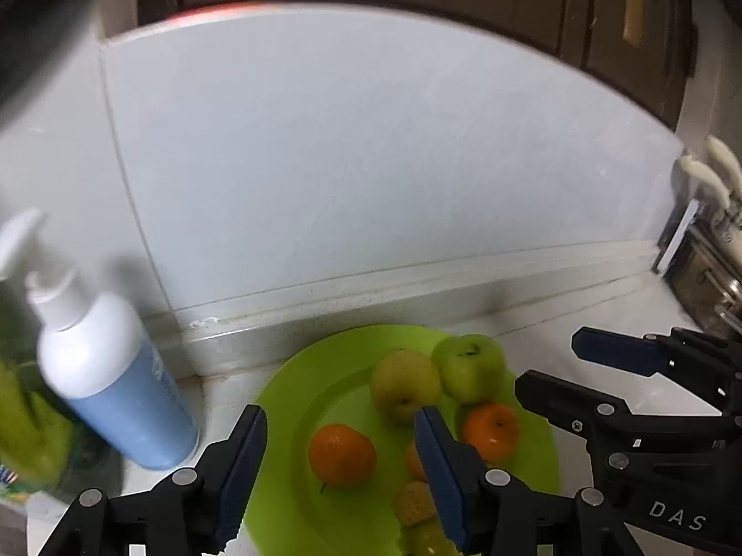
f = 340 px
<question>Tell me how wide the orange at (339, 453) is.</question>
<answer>It's about 1.6 inches across.</answer>
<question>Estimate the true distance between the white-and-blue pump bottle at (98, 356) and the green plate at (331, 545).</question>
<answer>I'd say 6.4 inches.</answer>
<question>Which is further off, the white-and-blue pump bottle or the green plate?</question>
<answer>the green plate</answer>
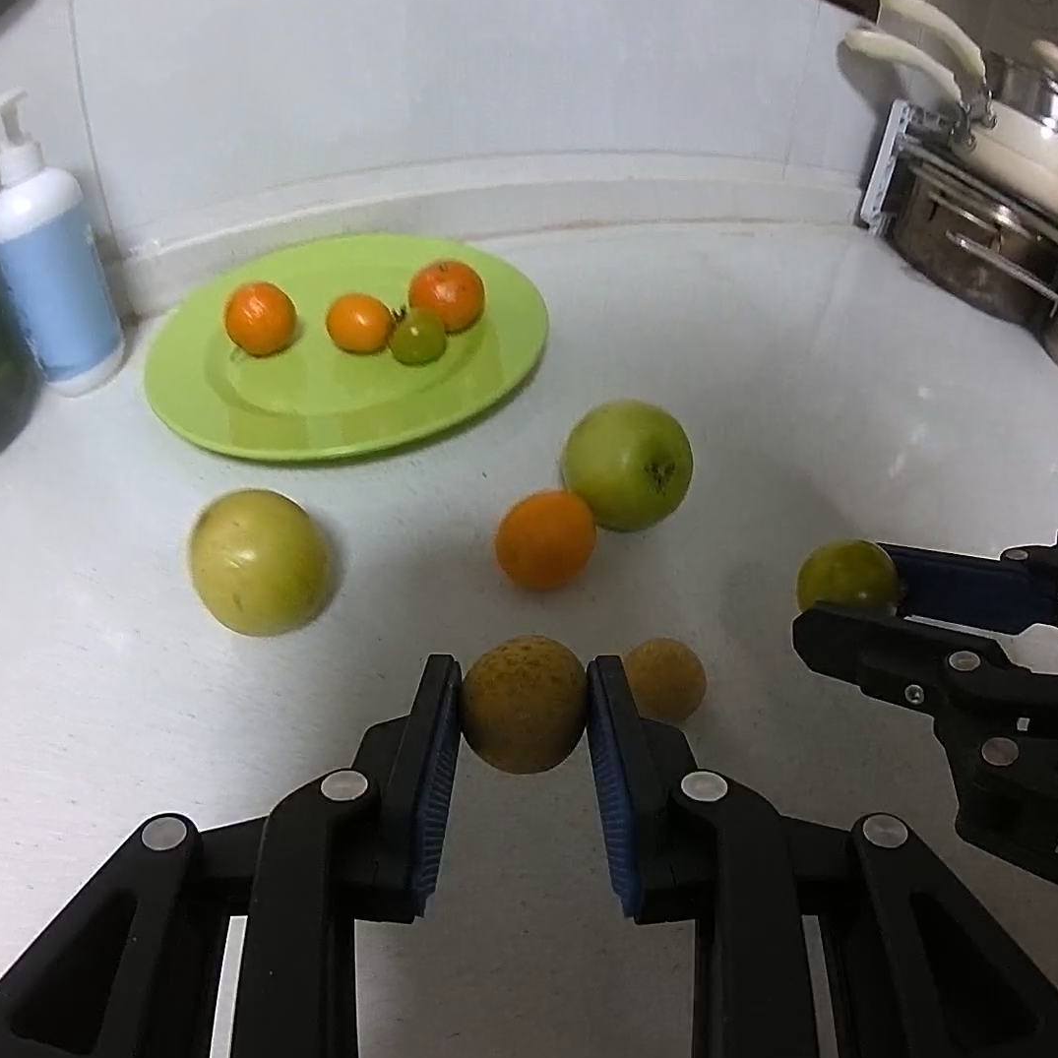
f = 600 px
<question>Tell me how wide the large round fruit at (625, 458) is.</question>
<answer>It's about 1.8 inches across.</answer>
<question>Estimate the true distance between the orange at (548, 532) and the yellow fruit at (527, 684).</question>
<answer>I'd say 4.1 inches.</answer>
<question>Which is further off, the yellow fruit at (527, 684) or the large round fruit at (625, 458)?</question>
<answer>the large round fruit</answer>
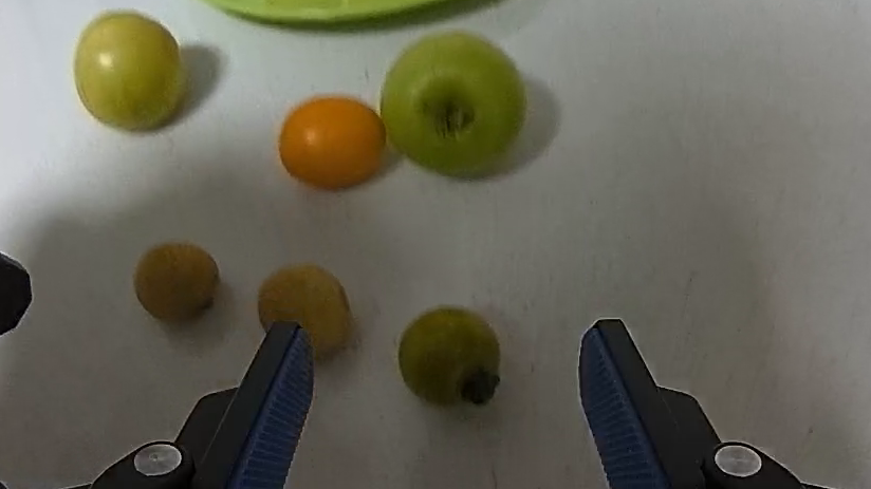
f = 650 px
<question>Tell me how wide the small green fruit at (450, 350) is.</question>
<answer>It's about 1.1 inches across.</answer>
